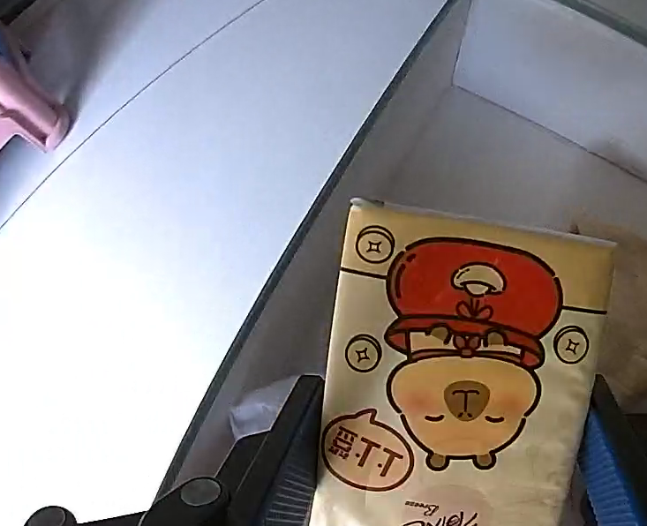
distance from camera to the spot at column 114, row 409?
0.801 meters
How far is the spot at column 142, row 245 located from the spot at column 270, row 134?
0.280 meters
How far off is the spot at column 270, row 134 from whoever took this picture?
0.894 meters
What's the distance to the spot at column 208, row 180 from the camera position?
0.884 meters
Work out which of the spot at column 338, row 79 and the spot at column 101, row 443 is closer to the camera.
the spot at column 101, row 443
